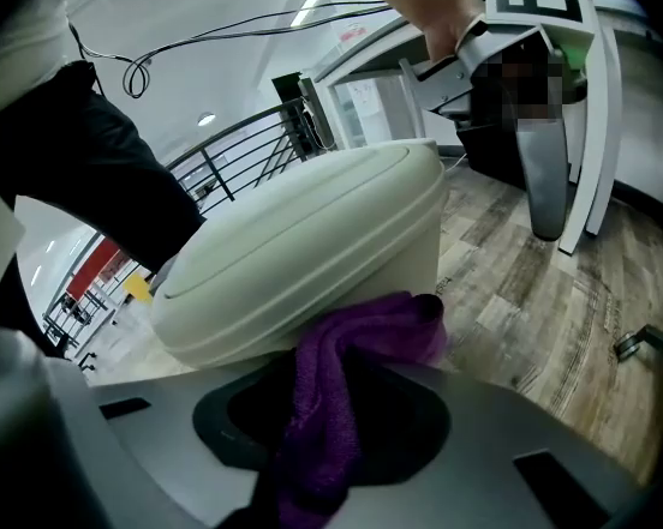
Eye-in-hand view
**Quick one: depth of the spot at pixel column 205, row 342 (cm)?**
7

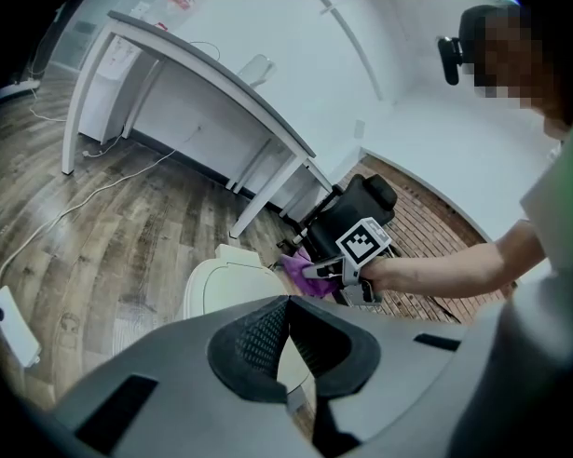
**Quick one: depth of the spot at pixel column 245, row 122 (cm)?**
105

